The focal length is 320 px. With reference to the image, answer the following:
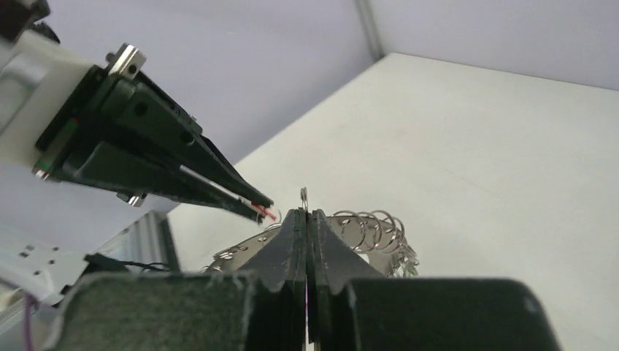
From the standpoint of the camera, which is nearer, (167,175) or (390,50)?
(167,175)

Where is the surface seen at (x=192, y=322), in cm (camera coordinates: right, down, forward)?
(-1.1, 1.4, 3.0)

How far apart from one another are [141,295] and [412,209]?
0.462 meters

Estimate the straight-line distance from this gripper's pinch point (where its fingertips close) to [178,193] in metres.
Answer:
0.089

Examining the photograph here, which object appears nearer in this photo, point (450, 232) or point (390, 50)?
point (450, 232)

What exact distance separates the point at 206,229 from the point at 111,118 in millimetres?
502

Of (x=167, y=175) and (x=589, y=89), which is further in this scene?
(x=589, y=89)

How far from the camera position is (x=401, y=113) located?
629 millimetres

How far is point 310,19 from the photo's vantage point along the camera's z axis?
74.6 cm

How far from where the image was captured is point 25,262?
15.83 inches

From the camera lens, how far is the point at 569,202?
0.376 m

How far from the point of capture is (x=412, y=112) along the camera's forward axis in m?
0.619

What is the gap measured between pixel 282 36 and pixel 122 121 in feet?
2.145

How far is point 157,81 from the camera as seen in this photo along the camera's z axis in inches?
25.76

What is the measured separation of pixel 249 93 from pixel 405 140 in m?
0.392

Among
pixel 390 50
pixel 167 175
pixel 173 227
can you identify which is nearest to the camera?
pixel 167 175

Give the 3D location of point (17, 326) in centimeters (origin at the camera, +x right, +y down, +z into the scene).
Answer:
(-60.8, 30.7, 65.1)

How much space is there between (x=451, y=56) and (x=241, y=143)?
20.69 inches

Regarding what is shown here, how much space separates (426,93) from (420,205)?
0.293 metres

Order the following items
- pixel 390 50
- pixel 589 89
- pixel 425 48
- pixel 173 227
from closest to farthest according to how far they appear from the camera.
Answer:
pixel 589 89 → pixel 173 227 → pixel 425 48 → pixel 390 50

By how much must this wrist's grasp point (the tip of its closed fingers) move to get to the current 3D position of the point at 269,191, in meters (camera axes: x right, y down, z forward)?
(-0.079, 0.008, 0.479)

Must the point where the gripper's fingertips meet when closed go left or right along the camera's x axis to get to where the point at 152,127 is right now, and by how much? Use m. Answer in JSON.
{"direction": "left", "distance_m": 0.082}

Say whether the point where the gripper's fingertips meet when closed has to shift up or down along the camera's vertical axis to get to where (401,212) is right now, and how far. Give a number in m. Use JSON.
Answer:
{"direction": "down", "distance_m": 0.032}

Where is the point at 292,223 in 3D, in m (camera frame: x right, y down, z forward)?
(-0.007, 0.017, 0.119)

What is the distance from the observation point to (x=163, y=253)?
63.8cm

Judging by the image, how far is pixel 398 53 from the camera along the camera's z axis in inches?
31.96

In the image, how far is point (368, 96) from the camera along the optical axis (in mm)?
727
